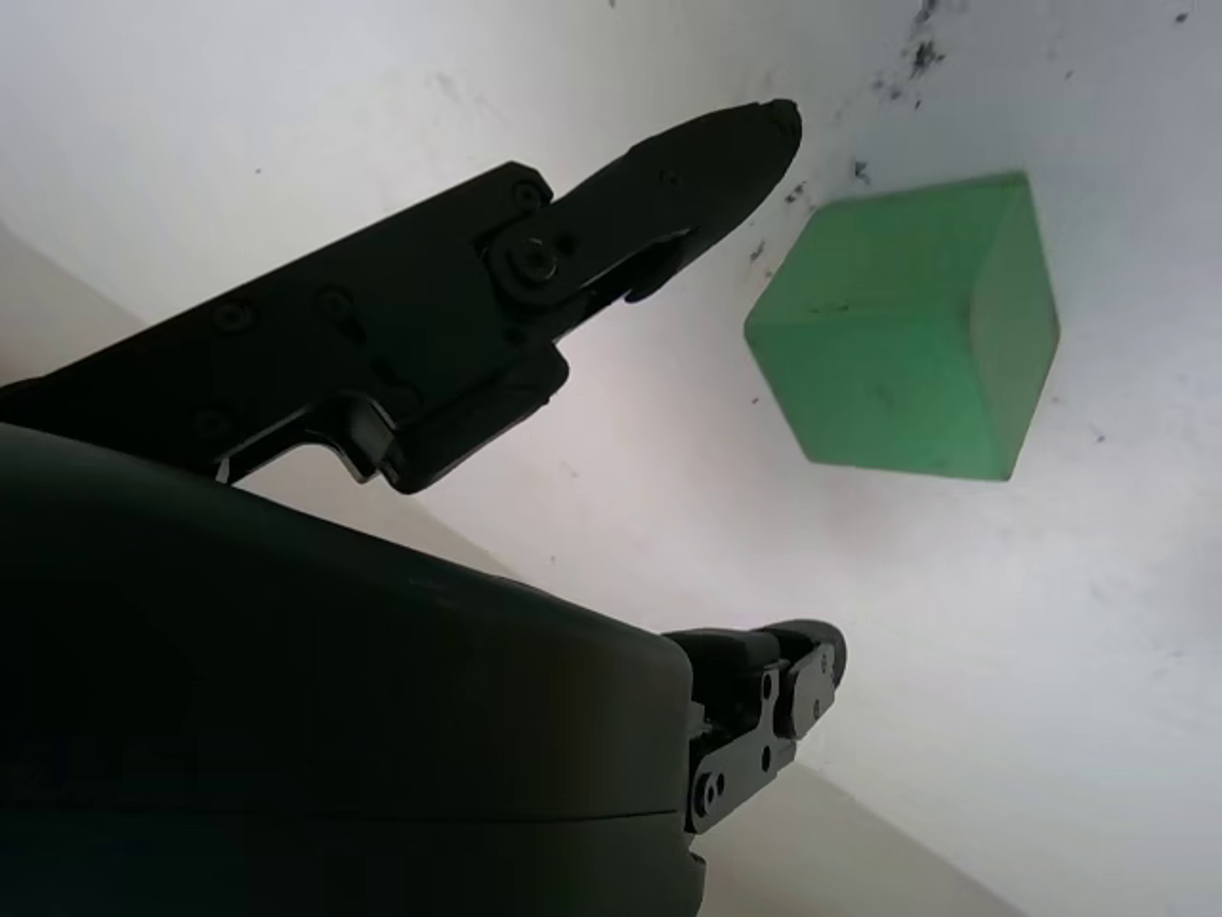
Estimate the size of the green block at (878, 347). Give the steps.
Real size ≈ 7.1 cm
Opposite edges: (758, 368), (1057, 318)
Size in pixels = √((1057 - 758)² + (368 - 318)²) = 303 px
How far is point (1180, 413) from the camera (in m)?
0.18
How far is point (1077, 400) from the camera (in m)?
0.19
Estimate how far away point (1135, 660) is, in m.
0.27
